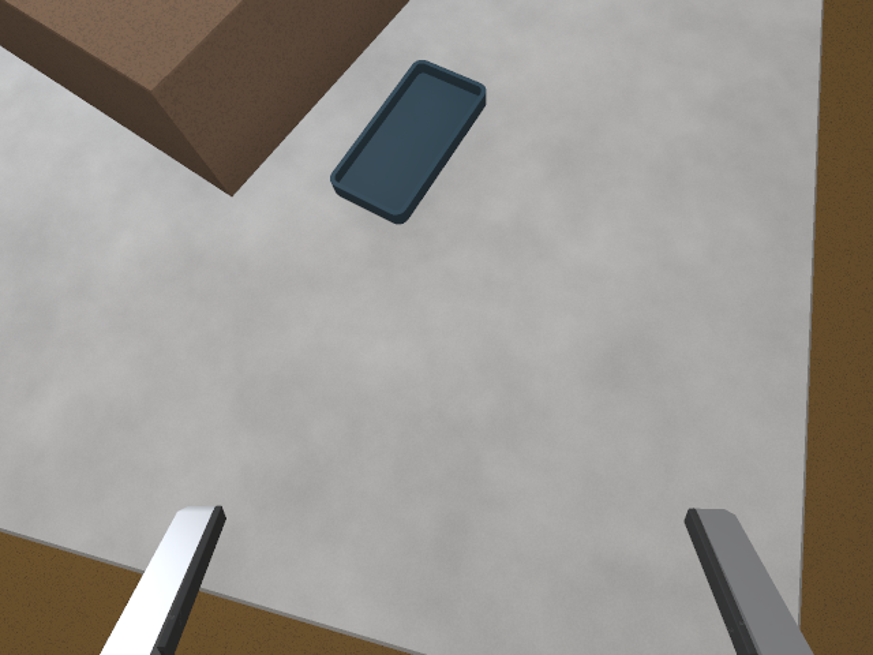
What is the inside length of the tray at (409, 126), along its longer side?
4 inches

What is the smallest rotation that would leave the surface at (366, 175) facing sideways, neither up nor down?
90 deg

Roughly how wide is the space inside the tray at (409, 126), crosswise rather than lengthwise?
2 inches

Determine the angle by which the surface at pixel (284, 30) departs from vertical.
0 deg

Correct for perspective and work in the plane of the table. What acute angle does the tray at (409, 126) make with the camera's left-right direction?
59 deg

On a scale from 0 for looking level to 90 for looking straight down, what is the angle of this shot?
70 deg

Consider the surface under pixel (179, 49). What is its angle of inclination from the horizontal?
0 deg

